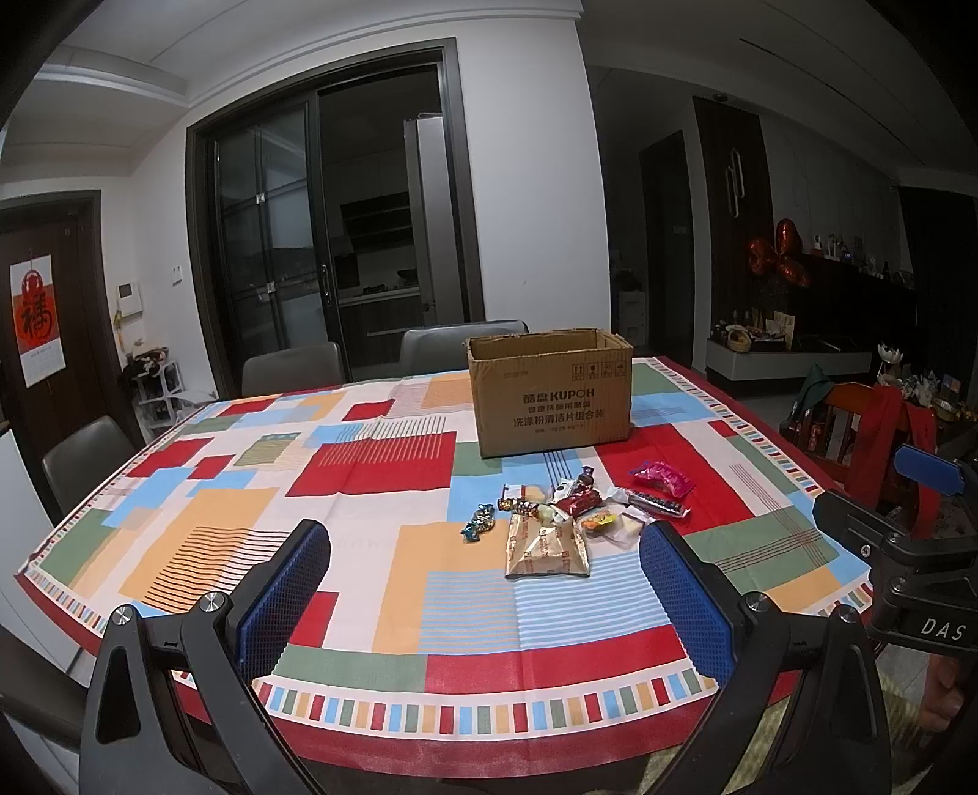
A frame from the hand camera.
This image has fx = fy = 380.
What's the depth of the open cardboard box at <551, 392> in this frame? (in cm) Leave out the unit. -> 51.8
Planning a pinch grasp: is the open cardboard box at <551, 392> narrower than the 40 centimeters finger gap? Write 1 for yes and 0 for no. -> 1
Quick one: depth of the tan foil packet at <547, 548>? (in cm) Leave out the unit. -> 33.8
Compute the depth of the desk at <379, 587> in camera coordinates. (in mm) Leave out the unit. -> 341
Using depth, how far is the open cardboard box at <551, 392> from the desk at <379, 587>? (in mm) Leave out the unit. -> 336
